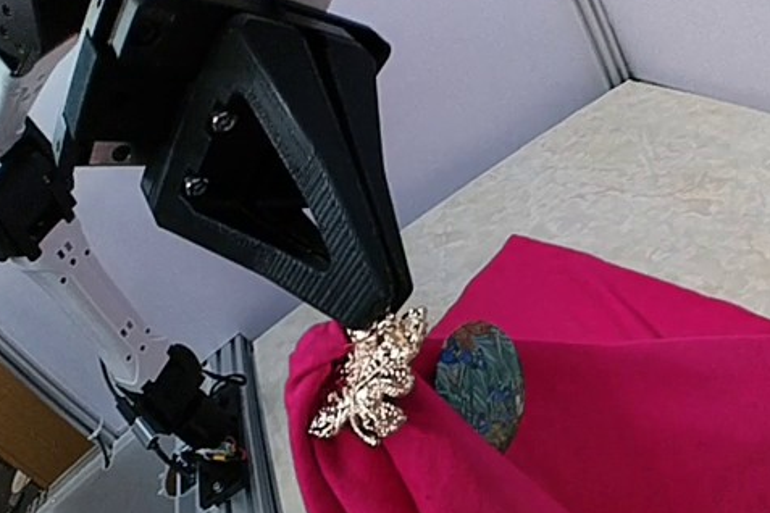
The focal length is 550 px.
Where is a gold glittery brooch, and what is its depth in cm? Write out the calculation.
Pixel: (375, 378)
Edge pixels: (354, 431), (401, 314)
Size in pixels = sqrt((401 - 354)^2 + (431 - 314)^2) = 126 px
True size: about 2.9 cm
Distance = focal length * true size / size in pixels = 550 * 2.9 / 126 = 12.7 cm
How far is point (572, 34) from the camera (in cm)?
75.4
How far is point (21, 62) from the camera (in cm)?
18.1
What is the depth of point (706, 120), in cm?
59.4
